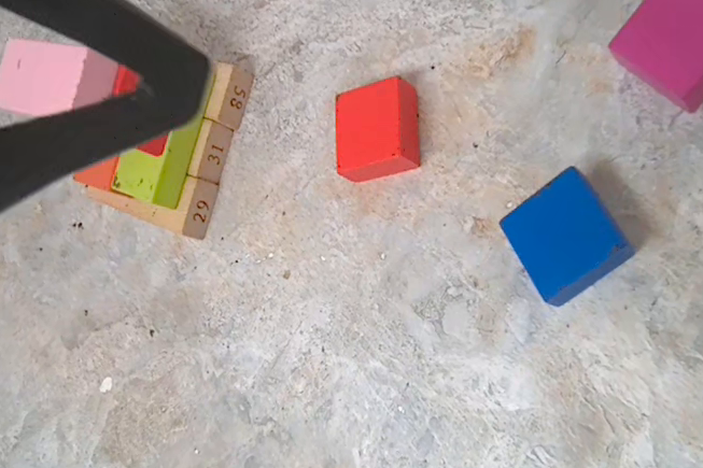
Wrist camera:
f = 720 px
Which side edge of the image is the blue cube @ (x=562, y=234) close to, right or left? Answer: right
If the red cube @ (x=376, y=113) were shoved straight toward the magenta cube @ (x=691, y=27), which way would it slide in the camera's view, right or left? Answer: right
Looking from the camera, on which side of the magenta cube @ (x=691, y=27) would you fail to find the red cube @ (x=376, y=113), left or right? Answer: right
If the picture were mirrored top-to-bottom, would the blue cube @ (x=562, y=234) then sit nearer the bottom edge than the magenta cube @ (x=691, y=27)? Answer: no
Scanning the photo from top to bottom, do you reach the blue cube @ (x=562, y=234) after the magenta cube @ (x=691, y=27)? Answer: yes
